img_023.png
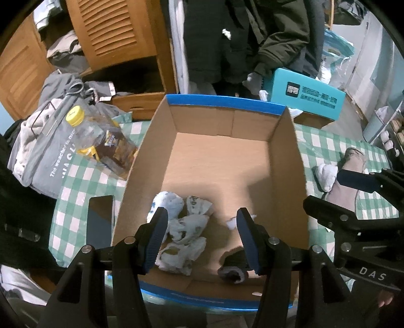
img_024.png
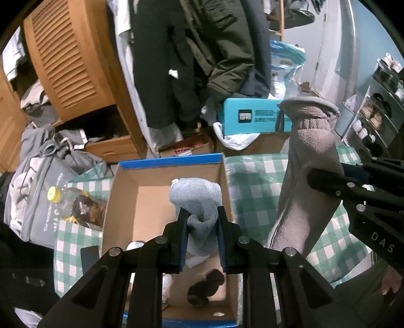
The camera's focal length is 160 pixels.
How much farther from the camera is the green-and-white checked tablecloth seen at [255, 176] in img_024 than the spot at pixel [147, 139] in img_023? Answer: 6.3 inches
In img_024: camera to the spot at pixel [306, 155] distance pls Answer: 4.6 inches
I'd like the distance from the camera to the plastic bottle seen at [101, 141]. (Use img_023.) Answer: 8.0 inches
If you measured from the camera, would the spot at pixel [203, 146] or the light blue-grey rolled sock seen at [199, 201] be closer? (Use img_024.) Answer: the light blue-grey rolled sock seen at [199, 201]
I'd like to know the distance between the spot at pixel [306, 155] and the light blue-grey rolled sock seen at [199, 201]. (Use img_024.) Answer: 4.1 inches
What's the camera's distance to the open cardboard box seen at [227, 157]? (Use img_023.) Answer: 12.6 inches
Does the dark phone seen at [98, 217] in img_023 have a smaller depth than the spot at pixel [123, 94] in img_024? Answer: yep
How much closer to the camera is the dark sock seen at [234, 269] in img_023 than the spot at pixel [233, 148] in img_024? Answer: 15.2 inches
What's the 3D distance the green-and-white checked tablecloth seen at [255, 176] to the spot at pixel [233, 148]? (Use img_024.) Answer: 8.2 inches
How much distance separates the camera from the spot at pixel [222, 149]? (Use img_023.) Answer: 12.9 inches
